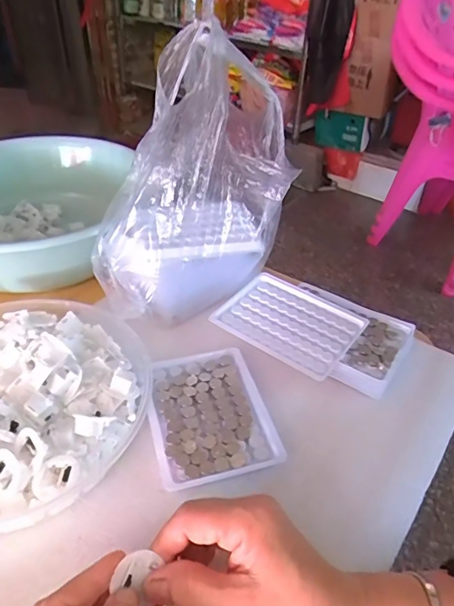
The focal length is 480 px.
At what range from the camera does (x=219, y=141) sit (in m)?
0.404

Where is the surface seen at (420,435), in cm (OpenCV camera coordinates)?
(16.8, 11.4, 41.2)

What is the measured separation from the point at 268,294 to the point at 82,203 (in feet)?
1.131

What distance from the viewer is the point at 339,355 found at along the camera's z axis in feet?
1.451

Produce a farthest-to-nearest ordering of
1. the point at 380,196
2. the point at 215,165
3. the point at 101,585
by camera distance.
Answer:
the point at 380,196
the point at 215,165
the point at 101,585

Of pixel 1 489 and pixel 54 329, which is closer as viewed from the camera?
pixel 1 489

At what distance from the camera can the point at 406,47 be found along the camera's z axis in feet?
5.467

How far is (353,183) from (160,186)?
87.50 inches

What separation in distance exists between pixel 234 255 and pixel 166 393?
5.99 inches

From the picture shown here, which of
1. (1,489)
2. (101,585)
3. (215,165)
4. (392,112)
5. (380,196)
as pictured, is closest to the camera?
(101,585)

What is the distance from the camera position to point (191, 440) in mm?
380

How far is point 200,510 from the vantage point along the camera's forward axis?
27.5 cm

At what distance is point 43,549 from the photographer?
326mm

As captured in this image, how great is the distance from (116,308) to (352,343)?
0.774 feet

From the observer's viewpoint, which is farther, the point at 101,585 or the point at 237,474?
the point at 237,474

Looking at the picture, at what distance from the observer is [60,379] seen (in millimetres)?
390

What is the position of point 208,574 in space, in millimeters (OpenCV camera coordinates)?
(-10, 150, 263)

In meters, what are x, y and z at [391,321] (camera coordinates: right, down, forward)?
(0.167, 0.018, 0.484)

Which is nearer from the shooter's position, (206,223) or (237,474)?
(237,474)

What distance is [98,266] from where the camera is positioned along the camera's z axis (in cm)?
48.3

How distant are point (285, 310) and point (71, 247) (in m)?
0.231

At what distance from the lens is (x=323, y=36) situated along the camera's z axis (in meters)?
2.090

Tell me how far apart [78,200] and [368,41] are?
2114 mm
